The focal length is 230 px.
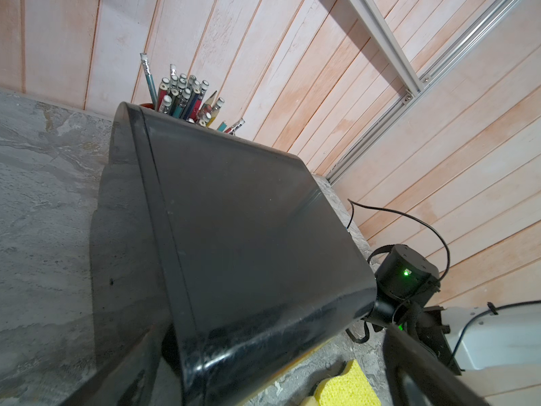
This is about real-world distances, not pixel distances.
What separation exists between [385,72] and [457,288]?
1.926ft

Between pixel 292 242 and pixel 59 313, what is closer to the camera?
pixel 292 242

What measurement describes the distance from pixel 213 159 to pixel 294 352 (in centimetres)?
12.6

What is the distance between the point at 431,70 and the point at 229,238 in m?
0.82

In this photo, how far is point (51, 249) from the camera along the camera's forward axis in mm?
234

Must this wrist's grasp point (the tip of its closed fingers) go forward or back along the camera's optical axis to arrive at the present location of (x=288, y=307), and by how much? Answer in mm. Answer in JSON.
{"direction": "forward", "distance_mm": 27}

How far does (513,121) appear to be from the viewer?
56.4cm

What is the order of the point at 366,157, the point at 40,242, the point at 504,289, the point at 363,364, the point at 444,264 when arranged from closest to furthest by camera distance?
the point at 40,242 → the point at 363,364 → the point at 504,289 → the point at 444,264 → the point at 366,157

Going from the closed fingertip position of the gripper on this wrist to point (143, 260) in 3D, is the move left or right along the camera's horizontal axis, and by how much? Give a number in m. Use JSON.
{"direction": "left", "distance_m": 0.060}

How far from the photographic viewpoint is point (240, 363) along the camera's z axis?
0.09 metres

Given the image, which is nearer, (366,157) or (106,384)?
(106,384)

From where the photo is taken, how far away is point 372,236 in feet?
2.57

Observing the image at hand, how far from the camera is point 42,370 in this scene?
181 mm

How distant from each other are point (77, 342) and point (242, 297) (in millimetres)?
203

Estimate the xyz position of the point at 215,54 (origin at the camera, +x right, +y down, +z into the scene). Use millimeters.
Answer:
(-101, -253, 421)

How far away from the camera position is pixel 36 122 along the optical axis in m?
0.31

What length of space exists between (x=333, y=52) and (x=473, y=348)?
55.4cm

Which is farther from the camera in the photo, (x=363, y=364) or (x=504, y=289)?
(x=504, y=289)

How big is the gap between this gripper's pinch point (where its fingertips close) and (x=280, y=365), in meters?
0.02

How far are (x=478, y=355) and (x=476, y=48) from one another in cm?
72.4

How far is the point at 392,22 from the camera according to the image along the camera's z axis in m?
0.52

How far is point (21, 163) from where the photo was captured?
0.27 m

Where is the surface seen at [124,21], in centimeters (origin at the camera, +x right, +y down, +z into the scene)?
(-21.1, -24.6, 33.5)

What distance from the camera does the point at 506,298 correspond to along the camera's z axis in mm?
553

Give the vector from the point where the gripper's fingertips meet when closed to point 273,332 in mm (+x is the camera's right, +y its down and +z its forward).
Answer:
(1, 4, 10)

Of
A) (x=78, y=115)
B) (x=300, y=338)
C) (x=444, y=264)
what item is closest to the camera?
(x=300, y=338)

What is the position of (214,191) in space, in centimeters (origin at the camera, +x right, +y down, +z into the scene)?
(-3.6, -0.7, 14.5)
